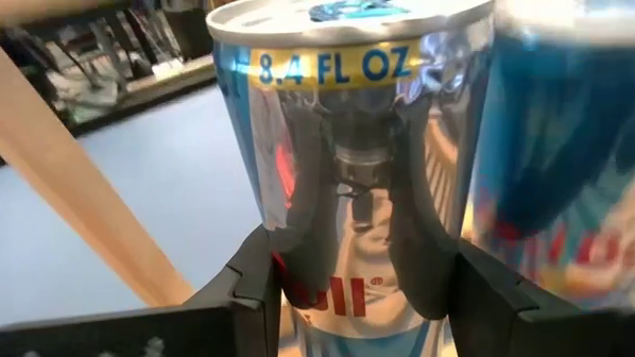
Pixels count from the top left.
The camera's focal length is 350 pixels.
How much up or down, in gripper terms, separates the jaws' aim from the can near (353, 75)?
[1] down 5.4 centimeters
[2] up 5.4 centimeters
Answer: [2] up 5.4 centimeters
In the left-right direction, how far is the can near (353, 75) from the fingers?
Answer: left 0.8 centimeters
